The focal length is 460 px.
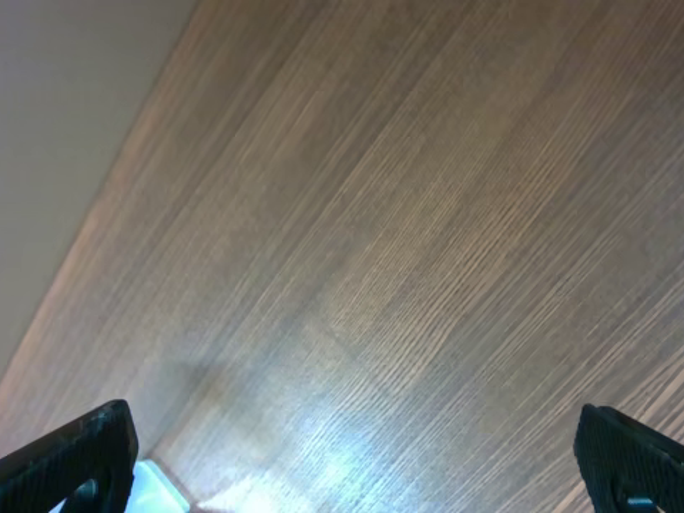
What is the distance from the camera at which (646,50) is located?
282mm

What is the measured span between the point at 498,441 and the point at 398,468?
0.077 meters

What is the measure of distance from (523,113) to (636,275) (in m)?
0.131

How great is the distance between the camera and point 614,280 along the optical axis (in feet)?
0.921

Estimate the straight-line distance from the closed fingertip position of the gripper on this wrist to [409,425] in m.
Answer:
0.259

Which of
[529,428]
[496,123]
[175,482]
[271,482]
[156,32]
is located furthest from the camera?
[156,32]

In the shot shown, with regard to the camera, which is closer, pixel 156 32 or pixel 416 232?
pixel 416 232

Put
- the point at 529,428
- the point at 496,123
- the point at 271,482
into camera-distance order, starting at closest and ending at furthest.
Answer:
the point at 529,428
the point at 496,123
the point at 271,482

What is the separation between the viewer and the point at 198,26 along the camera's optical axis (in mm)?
460

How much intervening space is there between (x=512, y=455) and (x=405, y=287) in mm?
135

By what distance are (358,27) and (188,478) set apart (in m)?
0.419

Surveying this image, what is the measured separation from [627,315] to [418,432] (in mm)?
161

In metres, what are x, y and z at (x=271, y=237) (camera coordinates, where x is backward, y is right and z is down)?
(-0.402, -0.060, -0.017)

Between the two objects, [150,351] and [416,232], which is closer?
[416,232]

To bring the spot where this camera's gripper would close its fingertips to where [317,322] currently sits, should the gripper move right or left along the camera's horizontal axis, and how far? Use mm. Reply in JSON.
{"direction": "left", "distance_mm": 25}

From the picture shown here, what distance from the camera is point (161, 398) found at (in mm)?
445

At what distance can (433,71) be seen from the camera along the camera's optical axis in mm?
346

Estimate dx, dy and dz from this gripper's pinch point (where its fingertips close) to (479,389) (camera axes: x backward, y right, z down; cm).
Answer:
(-21.9, 9.0, 5.7)

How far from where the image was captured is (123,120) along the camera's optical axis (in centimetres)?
48.7

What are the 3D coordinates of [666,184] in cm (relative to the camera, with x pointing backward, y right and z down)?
(-27.2, 20.0, -4.4)

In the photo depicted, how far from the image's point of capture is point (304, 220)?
1.273ft

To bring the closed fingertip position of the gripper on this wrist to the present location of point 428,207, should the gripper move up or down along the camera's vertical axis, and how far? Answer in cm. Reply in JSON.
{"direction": "up", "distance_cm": 7.1}

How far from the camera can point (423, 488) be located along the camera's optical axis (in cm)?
32.6

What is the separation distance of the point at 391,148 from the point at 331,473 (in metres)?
0.257

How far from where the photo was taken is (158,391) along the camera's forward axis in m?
0.446

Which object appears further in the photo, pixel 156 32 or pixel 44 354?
pixel 44 354

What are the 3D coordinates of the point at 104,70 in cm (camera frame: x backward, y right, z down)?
(-44.7, -22.4, -17.6)
